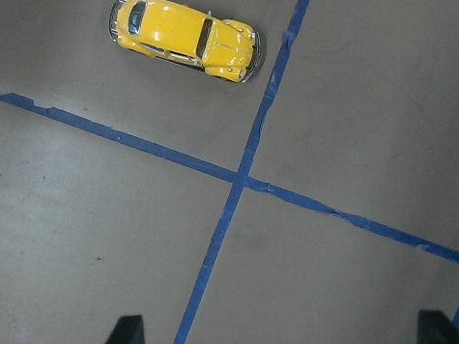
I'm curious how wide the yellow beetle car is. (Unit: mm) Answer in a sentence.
The width across the yellow beetle car works out to 44 millimeters.
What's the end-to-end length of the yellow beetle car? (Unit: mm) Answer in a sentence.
Taking its longest dimension, the yellow beetle car measures about 135 millimeters.
